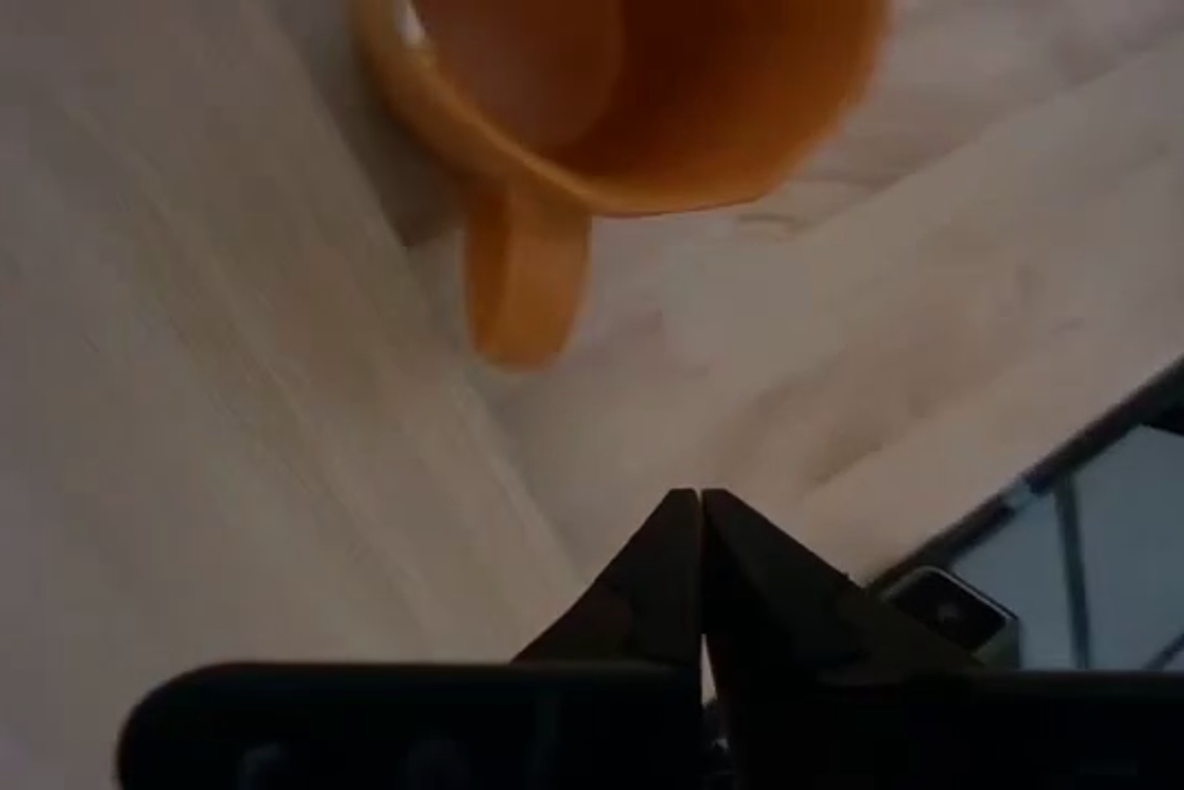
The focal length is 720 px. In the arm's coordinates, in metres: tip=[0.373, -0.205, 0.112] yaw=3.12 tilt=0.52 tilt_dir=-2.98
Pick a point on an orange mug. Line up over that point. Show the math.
Orange mug: at (599, 106)
Spot straight below the gripper: (472, 381)
Offset right in the image ≈ 0.035 m
Offset up in the image ≈ 0.076 m
Image right, in the arm's axes = (cos(yaw), sin(yaw)) = (cos(3.12), sin(3.12)) = (-1.000, 0.022)
Image up, in the arm's axes = (-sin(yaw), cos(yaw)) = (-0.022, -1.000)
Move = offset right × image right + offset up × image up = 0.035 × (-1.000, 0.022) + 0.076 × (-0.022, -1.000) = (-0.037, -0.075) m
New position = tip + move = (0.373, -0.205) + (-0.037, -0.075) = (0.336, -0.280) m
Distance to move = √((-0.037)² + (-0.075)²) = 0.084 m
Lined up already (within 0.02 m)? 0.084 ≥ 0.02, so no
